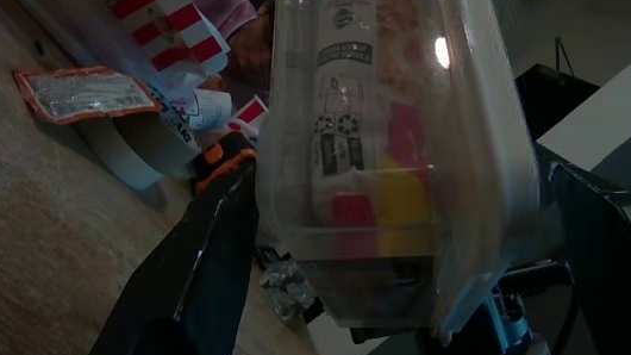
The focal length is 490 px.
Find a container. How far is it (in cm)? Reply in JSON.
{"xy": [386, 100], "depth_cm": 10.8}
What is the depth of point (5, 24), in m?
0.385
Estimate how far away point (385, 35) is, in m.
0.122
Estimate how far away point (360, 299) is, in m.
0.125
